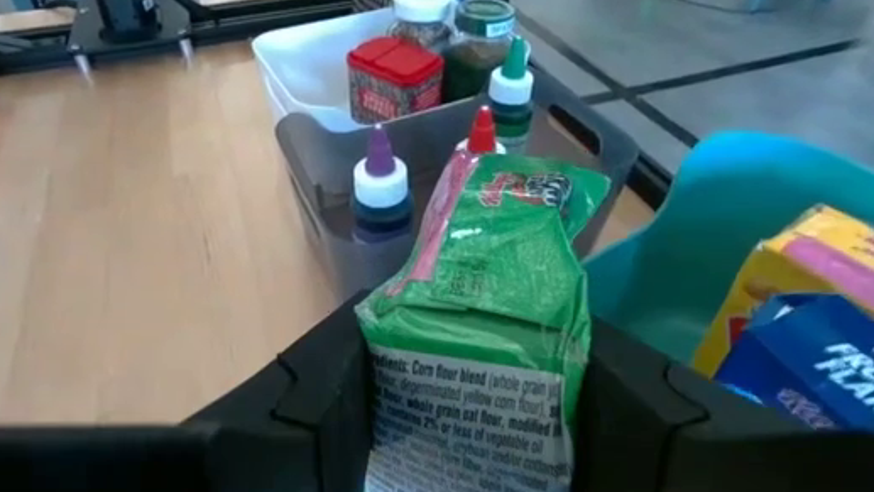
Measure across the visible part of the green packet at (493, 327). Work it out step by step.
Real size ≈ 3.6 cm
Endpoints: (356, 311), (588, 338)
Size in pixels = sqrt((588 - 356)^2 + (338 - 311)^2) = 234 px
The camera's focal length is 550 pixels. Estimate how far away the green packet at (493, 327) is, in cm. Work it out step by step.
Distance from the camera = focal length * real size / size in pixels = 550 * 3.6 / 234 = 8.5 cm
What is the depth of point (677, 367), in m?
0.073
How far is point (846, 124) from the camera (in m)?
2.065
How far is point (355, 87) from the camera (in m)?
0.422
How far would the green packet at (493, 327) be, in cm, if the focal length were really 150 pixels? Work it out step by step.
Distance from the camera = focal length * real size / size in pixels = 150 * 3.6 / 234 = 2.3 cm
